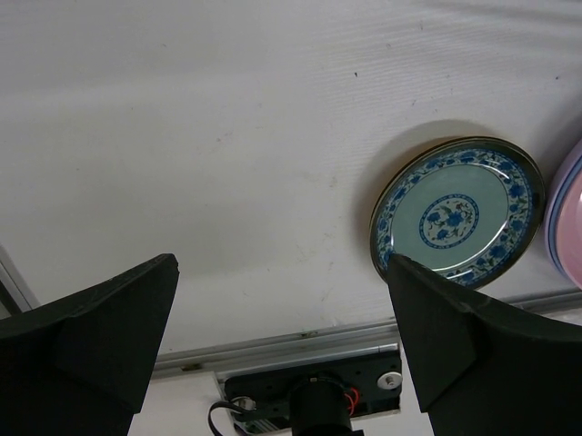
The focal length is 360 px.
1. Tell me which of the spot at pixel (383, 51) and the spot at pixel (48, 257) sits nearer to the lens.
Of the spot at pixel (48, 257) and the spot at pixel (383, 51), the one nearer the lens is the spot at pixel (383, 51).
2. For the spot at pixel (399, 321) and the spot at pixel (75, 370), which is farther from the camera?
Measured from the camera, the farther of the spot at pixel (399, 321) and the spot at pixel (75, 370) is the spot at pixel (399, 321).
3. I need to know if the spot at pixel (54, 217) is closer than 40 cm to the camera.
yes
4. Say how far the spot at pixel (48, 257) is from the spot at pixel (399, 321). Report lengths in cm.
A string stretched from the spot at pixel (48, 257) to the spot at pixel (399, 321) would measure 30.4 cm.
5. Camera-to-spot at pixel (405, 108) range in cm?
Looking through the camera, the spot at pixel (405, 108) is about 26.8 cm away.
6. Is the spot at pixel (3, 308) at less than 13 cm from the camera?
no
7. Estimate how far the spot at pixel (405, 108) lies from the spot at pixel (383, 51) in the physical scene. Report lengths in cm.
The straight-line distance between the spot at pixel (383, 51) and the spot at pixel (405, 108) is 4.5 cm.
